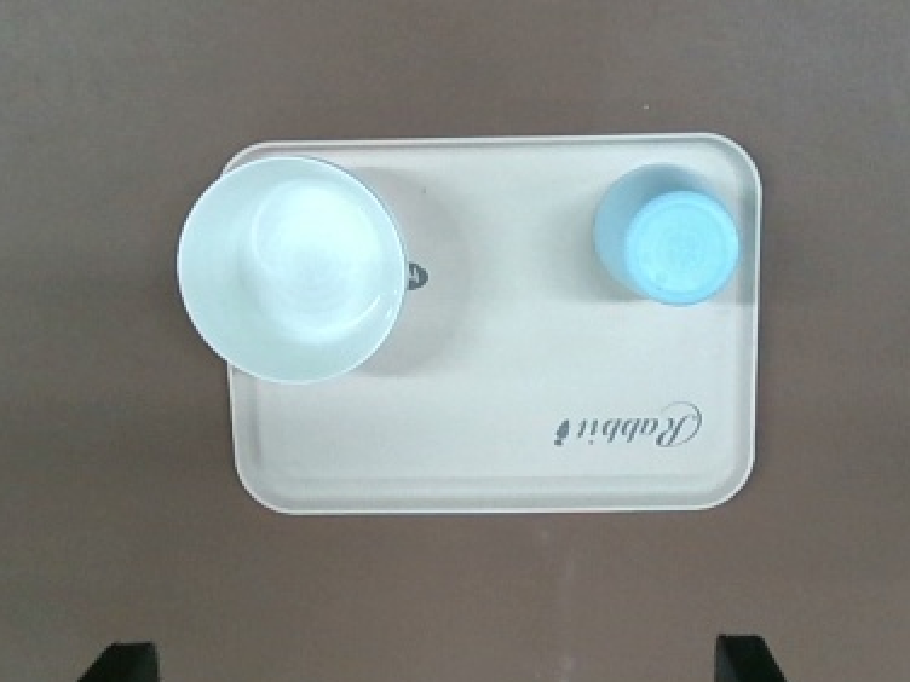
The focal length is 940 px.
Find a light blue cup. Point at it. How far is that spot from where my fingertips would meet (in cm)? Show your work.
Where the fingertips would meet: at (442, 655), depth ~ 16.4 cm
Light blue cup: at (669, 243), depth ~ 45.2 cm
Forward = object depth - fingertip depth = 45.2 - 16.4 = 28.8 cm
Right of the fingertips ~ 9.1 cm
Down from the fingertips ~ -9.0 cm
Distance = sqrt(forward**2 + right**2 + down**2) = sqrt(28.8**2 + 9.1**2 + (-9.0)**2) = 31.5 cm
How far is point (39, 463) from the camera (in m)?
0.572
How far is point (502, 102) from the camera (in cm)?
52.6
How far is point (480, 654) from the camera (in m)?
0.587
